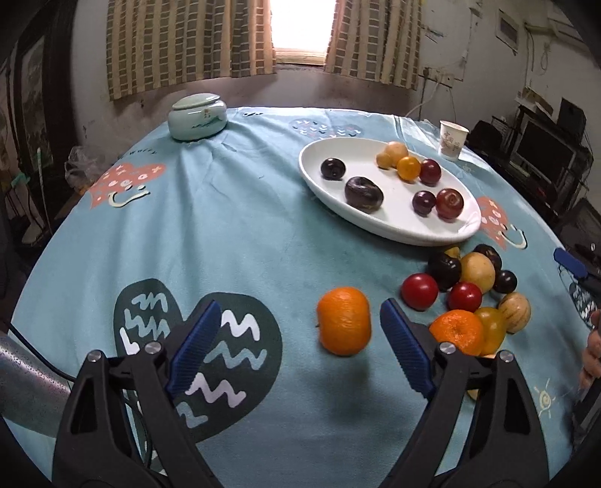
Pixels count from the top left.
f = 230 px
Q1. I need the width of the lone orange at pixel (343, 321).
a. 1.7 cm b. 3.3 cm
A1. b. 3.3 cm

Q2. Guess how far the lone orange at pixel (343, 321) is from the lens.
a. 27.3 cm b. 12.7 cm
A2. b. 12.7 cm

